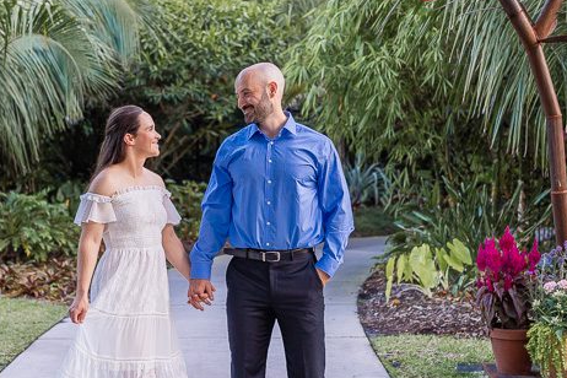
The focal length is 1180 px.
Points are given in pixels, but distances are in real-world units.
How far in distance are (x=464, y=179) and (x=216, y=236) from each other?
7.45m

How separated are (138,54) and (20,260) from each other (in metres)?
3.36

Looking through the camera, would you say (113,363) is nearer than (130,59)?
Yes

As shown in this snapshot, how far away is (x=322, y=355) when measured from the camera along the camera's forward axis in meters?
4.96

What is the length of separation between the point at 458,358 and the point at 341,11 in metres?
4.52

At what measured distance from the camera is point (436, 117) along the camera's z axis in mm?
11633

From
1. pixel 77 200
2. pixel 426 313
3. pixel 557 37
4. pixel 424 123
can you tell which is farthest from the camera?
pixel 77 200

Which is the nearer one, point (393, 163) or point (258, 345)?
point (258, 345)

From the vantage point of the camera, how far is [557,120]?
6774mm

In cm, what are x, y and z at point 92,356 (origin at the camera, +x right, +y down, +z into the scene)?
(-78, 68, 484)

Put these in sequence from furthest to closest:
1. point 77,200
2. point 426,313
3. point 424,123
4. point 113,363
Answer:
1. point 77,200
2. point 424,123
3. point 426,313
4. point 113,363

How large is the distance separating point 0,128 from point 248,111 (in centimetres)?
783

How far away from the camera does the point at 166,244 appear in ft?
16.5

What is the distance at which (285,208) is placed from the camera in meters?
4.82

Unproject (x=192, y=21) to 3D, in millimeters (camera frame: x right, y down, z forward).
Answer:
(-1252, -2298, 16005)

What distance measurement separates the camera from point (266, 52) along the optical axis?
1658cm

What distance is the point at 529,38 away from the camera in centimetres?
661

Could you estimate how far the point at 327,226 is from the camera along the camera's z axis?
496 centimetres

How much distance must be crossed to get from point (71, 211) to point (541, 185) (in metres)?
5.52

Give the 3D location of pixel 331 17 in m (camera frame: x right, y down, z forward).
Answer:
(0.49, -1.72, 11.78)

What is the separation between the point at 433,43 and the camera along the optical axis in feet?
31.6

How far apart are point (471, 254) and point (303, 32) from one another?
837 cm

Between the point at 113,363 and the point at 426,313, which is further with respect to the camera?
the point at 426,313
